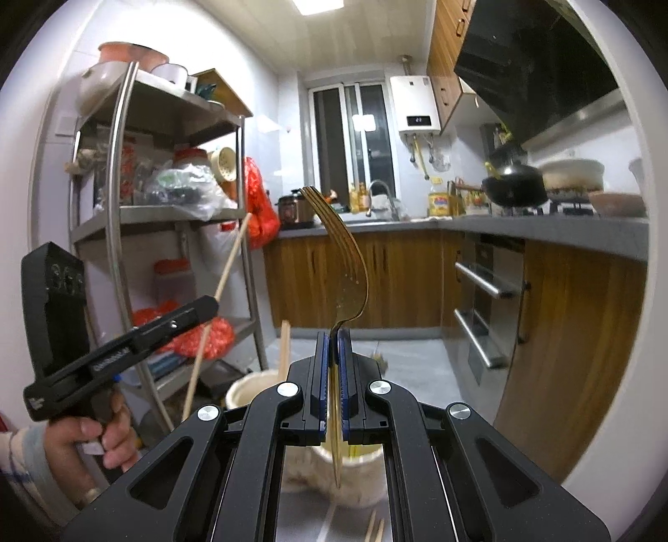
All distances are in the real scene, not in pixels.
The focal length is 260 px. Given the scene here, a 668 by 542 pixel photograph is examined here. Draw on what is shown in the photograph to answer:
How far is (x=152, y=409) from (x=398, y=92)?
2.423m

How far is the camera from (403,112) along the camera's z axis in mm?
1717

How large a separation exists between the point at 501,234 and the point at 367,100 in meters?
2.166

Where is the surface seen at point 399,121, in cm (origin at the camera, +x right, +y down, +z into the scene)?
(51.4, -123.6, 174.4)

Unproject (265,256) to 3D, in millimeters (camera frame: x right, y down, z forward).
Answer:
(-490, -138, 1776)

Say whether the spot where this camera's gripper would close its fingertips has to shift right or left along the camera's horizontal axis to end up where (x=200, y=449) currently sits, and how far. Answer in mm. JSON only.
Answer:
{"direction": "left", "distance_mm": 36}

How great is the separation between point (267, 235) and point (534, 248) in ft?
4.603

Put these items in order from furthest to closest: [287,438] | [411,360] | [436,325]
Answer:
[436,325] → [411,360] → [287,438]

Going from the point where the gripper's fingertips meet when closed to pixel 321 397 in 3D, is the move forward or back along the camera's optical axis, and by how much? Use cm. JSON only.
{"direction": "back", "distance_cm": 5.2}

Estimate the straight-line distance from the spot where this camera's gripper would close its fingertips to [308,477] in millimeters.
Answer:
176

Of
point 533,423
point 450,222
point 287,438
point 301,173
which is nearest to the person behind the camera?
point 287,438

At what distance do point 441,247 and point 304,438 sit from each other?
5.275 feet

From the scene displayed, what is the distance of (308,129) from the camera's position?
6.984 feet

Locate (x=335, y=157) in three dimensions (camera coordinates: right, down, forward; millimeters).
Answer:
(5, -1101, 2208)

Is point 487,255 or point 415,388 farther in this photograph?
point 415,388

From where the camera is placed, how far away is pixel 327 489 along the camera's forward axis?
0.183m

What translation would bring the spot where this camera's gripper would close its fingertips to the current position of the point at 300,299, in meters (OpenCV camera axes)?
(-0.240, 0.128, 1.656)

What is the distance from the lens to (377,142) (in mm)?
2103

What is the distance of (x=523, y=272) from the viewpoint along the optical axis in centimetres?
47.4

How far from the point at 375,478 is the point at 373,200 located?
2.013m

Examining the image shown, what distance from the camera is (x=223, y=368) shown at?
3.317 feet

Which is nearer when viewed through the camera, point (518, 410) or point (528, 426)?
point (528, 426)

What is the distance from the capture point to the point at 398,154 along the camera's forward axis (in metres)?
1.965

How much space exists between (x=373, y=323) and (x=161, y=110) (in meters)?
1.642

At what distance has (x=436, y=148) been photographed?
1839mm

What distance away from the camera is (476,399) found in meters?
0.773

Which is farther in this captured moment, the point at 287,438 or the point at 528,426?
the point at 528,426
